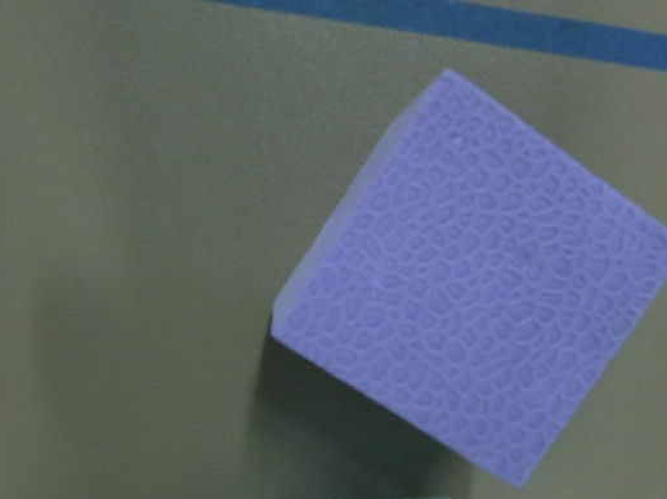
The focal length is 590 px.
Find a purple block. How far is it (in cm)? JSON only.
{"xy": [478, 275], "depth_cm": 11.5}
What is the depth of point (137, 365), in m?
0.17
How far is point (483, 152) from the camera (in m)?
0.11
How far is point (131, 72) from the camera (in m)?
0.16
